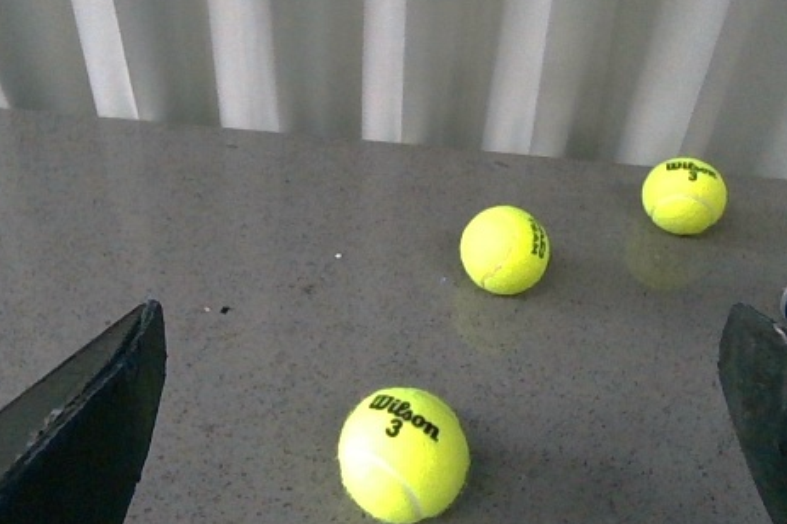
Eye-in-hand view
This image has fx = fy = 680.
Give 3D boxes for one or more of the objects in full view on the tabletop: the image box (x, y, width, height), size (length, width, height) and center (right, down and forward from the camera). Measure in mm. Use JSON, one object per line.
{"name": "yellow tennis ball", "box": [338, 388, 131, 136], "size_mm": [56, 54, 61], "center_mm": [4, 106, 357]}

